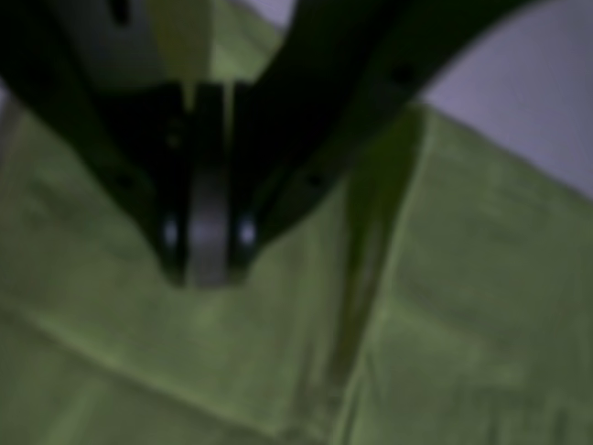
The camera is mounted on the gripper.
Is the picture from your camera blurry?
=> Yes, it's quite blurry.
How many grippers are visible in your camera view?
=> Just one.
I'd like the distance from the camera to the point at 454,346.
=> 0.185 m
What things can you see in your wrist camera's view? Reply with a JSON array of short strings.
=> ["dark gripper", "green fabric with folds", "pale greyish-purple surface"]
